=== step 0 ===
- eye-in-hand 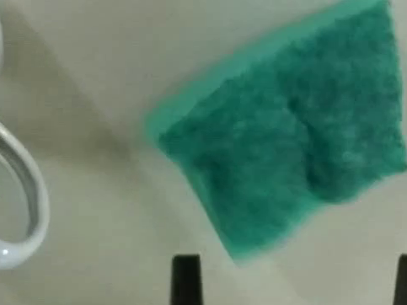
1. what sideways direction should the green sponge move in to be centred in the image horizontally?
left
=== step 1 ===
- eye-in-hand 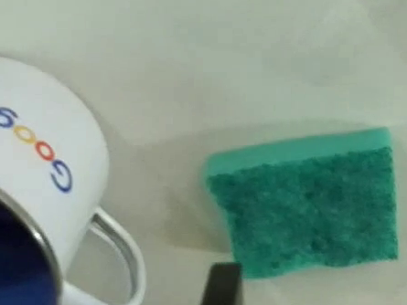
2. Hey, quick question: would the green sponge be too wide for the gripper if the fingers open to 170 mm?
no
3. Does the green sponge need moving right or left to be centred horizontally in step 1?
left
